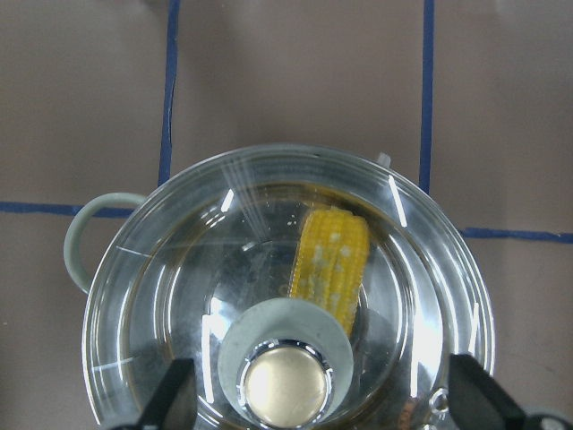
**how much do we translate the arm in the plane normal to the approach direction to target the lid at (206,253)**
left: 3.0 inches and up: 0.6 inches

**left or right for the corn**
right

**Relative to the claw's center line in the wrist camera, how far up or down is the corn?**
up: 0.9 inches

